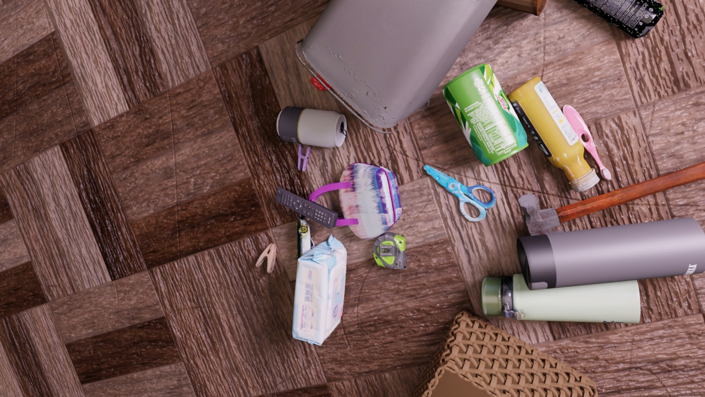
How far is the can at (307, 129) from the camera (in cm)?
90.1
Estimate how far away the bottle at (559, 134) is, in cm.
77.8
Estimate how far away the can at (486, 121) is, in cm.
79.3
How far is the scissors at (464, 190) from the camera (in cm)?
86.5
